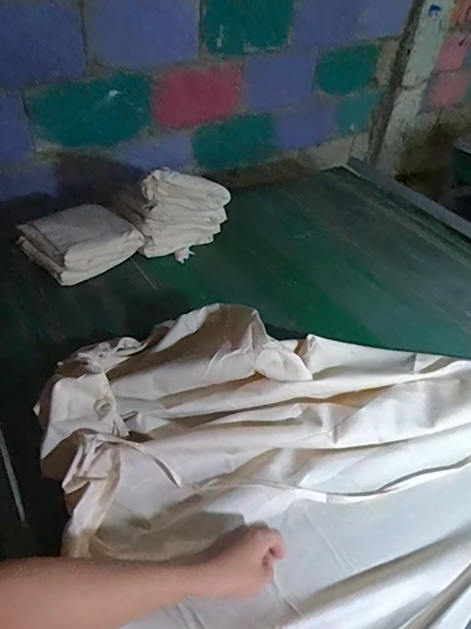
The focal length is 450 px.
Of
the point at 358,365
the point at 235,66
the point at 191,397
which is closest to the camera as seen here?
the point at 191,397

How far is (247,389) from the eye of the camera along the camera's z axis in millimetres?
734

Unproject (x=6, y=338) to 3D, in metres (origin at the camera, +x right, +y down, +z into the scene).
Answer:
(-0.531, 0.055, 1.054)

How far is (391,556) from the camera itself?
24.86 inches

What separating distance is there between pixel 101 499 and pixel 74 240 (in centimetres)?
56.9

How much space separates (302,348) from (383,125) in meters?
2.214

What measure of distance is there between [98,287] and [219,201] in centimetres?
34.4

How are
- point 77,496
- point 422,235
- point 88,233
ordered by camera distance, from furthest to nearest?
point 422,235 → point 88,233 → point 77,496

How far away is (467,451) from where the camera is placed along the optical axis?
757mm

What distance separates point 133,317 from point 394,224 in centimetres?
77.6

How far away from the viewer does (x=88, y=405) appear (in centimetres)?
72.1

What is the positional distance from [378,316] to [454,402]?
1.655 feet

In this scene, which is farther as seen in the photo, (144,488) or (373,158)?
(373,158)

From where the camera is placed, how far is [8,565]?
1.346ft

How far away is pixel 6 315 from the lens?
3.334ft

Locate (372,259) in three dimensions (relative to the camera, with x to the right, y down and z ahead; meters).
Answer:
(0.389, -0.156, 1.294)

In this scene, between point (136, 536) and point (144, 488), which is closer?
point (136, 536)

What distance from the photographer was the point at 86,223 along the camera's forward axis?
1.023m

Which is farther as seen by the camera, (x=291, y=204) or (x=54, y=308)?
(x=291, y=204)

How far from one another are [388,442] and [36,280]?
77.1 cm

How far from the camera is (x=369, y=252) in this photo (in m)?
1.296

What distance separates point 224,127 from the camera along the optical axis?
1.999 metres

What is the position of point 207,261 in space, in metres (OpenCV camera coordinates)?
(-0.073, -0.136, 1.175)
